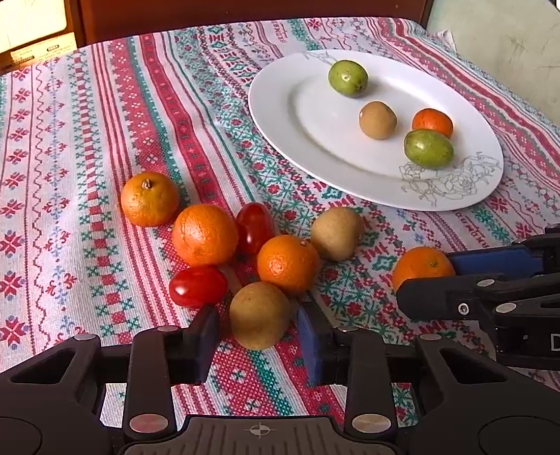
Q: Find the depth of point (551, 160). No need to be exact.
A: roughly 290 mm
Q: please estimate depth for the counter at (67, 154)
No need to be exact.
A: roughly 229 mm
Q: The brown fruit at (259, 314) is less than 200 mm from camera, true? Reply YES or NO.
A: YES
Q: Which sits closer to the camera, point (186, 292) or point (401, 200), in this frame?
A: point (186, 292)
